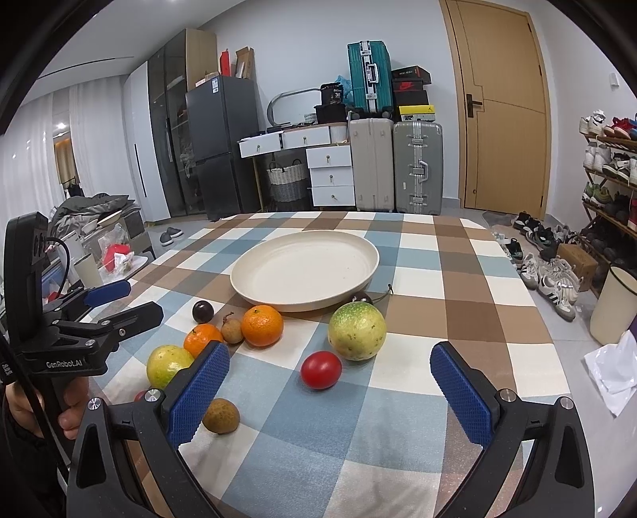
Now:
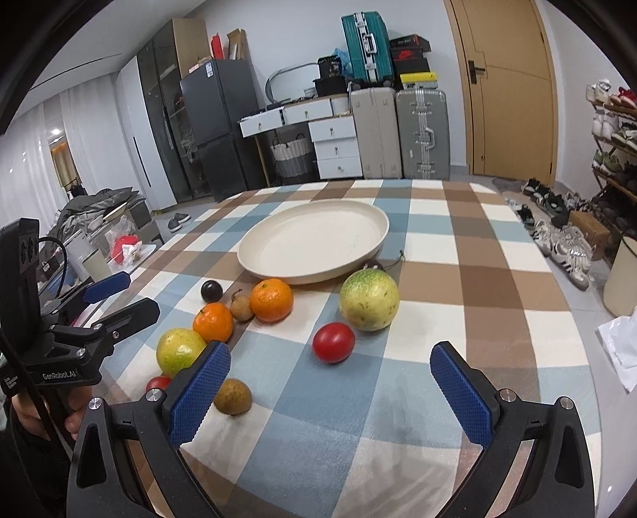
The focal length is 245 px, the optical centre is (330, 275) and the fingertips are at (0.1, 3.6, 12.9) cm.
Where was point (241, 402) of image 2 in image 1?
[229, 421]
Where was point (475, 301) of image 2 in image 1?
[459, 334]
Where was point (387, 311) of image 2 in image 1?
[374, 343]
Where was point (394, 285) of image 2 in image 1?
[381, 318]
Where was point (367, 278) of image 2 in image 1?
[356, 311]
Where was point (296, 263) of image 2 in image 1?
[286, 291]
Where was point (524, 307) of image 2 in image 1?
[507, 341]
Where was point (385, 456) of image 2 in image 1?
[368, 479]
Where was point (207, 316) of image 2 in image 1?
[198, 336]
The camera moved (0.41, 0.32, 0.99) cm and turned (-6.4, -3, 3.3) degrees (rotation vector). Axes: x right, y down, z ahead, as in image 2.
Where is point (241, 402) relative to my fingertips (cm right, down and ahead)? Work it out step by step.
Match in image 1: (229, 421)
Lens distortion: too large to triangulate
Estimated depth ≈ 16.3 cm
Right of the camera ≈ -6.9 cm
Down from the camera ≈ 9.8 cm
From the fingertips = (right, down, depth) - fingertips = (-6.9, 9.8, 16.3) - (0.1, 3.6, 12.9) = (-7.0, 6.2, 3.4) cm
Between the fingers? no
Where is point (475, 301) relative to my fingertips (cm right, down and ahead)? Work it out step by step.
Match in image 1: (459, 334)
Lens distortion: too large to triangulate
Estimated depth ≈ 22.5 cm
Right of the camera ≈ 15.3 cm
Down from the camera ≈ 2.7 cm
From the fingertips = (right, down, depth) - fingertips = (15.3, 2.7, 22.5) - (0.1, 3.6, 12.9) = (15.2, -0.9, 9.6) cm
Between the fingers? no
